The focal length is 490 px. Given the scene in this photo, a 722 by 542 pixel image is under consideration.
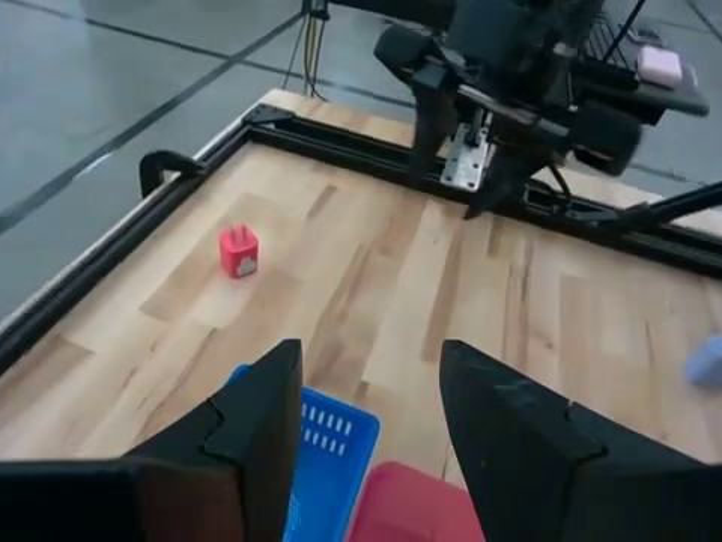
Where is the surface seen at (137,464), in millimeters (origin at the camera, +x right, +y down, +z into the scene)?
(-17, 14, 35)

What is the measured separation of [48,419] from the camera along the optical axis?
0.371 meters

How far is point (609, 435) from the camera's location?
2.59 inches

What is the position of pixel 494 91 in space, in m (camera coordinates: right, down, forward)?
(0.089, -0.121, 0.335)

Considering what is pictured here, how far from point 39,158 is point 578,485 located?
246.7 centimetres

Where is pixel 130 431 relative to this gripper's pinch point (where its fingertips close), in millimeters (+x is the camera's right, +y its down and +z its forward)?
(-188, 108, 267)

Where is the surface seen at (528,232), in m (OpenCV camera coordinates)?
(0.226, -0.052, 0.675)

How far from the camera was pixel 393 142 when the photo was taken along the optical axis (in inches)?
30.82

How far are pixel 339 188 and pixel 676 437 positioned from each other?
47.1 centimetres

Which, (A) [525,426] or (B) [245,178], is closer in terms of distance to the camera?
(A) [525,426]

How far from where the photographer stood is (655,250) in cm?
66.8

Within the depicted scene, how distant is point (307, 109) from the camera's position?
82.0 centimetres

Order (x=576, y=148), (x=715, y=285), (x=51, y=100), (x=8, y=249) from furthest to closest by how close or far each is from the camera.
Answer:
(x=51, y=100), (x=8, y=249), (x=715, y=285), (x=576, y=148)

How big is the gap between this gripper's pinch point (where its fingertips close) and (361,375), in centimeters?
36.0

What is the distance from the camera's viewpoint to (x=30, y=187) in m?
1.868

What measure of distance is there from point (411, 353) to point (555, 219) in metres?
0.324

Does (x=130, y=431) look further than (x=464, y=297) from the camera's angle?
No

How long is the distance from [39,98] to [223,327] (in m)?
2.581

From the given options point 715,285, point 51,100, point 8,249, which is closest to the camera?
point 715,285

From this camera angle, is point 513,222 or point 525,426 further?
point 513,222

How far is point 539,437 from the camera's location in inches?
2.63

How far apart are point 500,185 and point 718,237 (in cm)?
50.7

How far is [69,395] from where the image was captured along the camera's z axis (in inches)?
15.36

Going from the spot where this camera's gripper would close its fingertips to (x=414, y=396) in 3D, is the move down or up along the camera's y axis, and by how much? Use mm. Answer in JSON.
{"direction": "down", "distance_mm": 96}

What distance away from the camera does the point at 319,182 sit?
67.9cm

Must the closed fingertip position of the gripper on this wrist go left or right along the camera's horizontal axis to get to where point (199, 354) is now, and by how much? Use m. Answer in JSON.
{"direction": "left", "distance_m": 0.153}

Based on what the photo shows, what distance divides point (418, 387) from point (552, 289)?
0.240 meters
